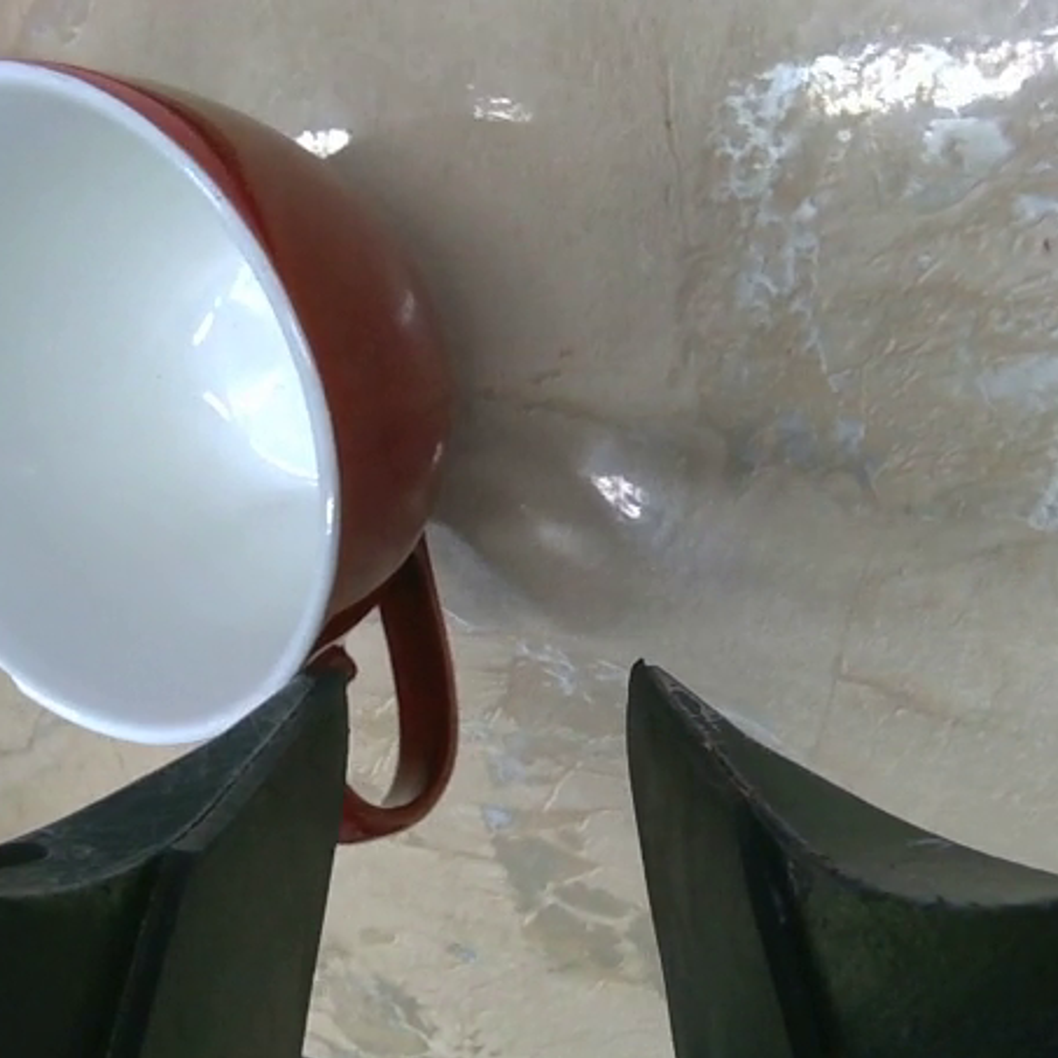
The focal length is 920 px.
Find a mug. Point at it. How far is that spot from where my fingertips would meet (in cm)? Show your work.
Where the fingertips would meet: at (484, 685), depth ≈ 14.9 cm
Mug: at (138, 363), depth ≈ 20.8 cm
Forward = object depth − fingertip depth = 20.8 − 14.9 = 5.9 cm
Right of the fingertips ≈ -7.9 cm
Down from the fingertips ≈ -6.6 cm
Straight-line distance = √(forward² + right² + down²) = √(5.9² + (-7.9)² + (-6.6)²) = 11.9 cm
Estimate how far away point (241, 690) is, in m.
0.156
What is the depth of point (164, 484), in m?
0.213
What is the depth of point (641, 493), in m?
0.195
